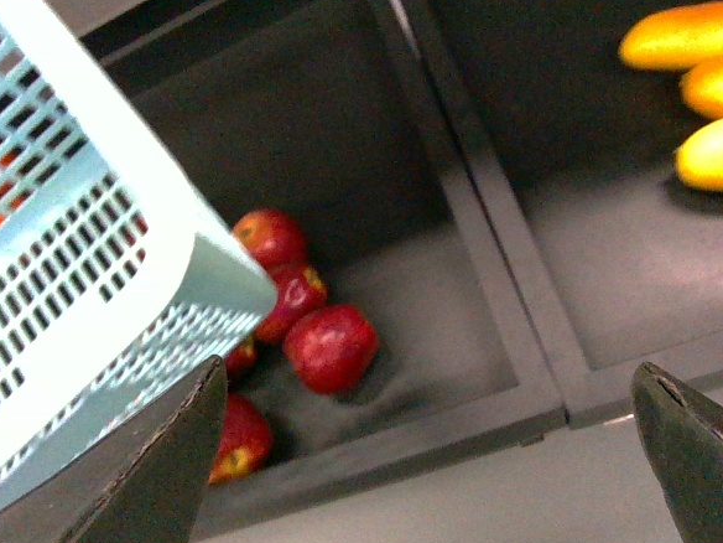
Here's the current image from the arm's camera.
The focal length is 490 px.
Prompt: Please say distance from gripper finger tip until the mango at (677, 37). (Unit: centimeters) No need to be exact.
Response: 44 cm.

